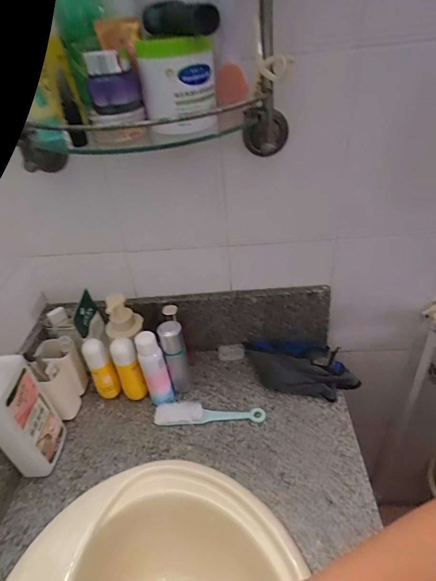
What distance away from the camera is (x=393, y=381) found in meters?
0.916

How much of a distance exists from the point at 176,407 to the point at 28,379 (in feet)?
0.871

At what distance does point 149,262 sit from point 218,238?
14.9 cm

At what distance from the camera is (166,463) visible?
0.635 metres

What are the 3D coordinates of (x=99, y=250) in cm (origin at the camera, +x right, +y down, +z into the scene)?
(-23.2, -7.8, 72.8)

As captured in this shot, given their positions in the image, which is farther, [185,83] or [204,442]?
[204,442]

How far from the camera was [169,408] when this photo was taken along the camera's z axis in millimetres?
721

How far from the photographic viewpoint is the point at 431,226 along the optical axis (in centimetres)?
68.1

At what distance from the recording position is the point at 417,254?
2.488 ft

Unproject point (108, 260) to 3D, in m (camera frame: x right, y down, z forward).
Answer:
(-0.217, -0.060, 0.742)

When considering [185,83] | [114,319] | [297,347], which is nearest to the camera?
[185,83]

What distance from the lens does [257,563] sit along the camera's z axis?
24.97 inches

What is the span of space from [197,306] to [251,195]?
250mm

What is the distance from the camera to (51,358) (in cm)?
71.7

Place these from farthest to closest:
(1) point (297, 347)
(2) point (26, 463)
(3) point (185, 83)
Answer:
(1) point (297, 347) > (2) point (26, 463) > (3) point (185, 83)

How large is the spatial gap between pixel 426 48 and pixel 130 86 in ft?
1.411

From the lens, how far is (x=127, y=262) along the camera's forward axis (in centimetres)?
74.2

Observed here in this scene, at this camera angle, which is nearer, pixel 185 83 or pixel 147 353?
pixel 185 83

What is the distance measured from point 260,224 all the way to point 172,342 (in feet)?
0.913

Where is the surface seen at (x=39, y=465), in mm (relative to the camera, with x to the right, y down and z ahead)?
(-304, 297, 638)

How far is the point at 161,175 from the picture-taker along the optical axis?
2.107 feet

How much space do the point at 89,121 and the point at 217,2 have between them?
0.794 feet

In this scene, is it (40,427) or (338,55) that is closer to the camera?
(338,55)
